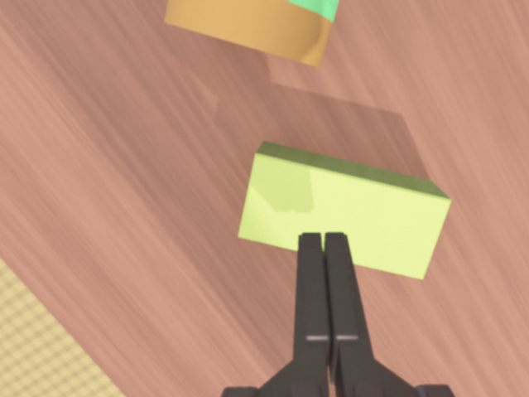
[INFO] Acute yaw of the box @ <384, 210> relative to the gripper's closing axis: 13°
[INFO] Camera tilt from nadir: 18°
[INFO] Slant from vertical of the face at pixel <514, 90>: 90°
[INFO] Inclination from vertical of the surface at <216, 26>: 78°
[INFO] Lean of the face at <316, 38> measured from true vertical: 29°
